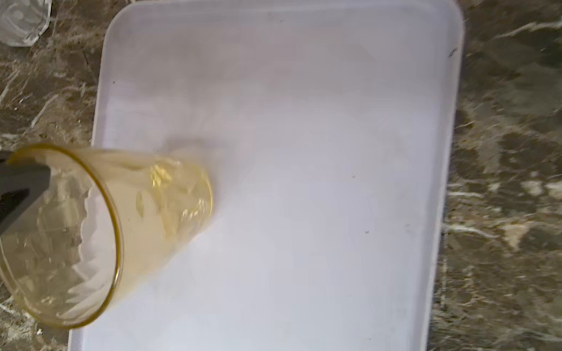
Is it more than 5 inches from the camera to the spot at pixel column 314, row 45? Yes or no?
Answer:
yes
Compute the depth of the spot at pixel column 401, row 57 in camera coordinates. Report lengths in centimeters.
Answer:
It's roughly 28.9 centimeters from the lens.
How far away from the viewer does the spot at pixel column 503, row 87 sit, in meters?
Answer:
0.285 meters from the camera.
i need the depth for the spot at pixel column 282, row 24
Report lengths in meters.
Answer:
Somewhere near 0.299 meters.
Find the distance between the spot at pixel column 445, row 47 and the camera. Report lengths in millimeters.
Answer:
284 millimeters from the camera.
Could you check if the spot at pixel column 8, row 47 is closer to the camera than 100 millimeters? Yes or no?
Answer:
no
